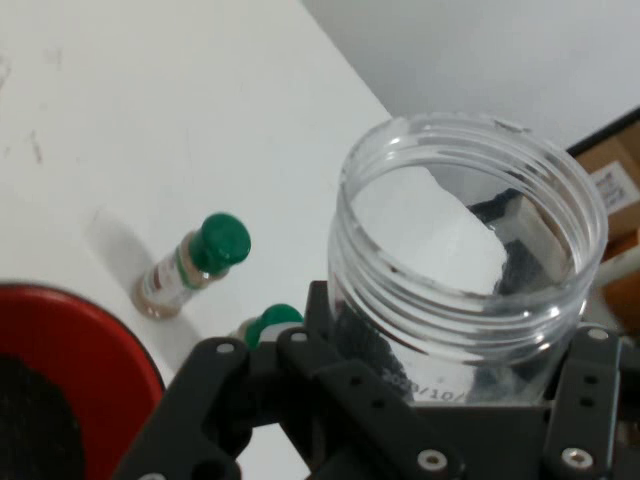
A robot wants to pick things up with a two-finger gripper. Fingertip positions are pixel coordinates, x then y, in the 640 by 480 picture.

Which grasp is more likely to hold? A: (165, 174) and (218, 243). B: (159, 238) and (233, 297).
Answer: B

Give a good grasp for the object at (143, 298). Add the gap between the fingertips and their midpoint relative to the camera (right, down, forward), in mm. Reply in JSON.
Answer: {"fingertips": [[175, 222], [232, 290]], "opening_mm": 60, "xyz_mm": [-79, 12, 410]}

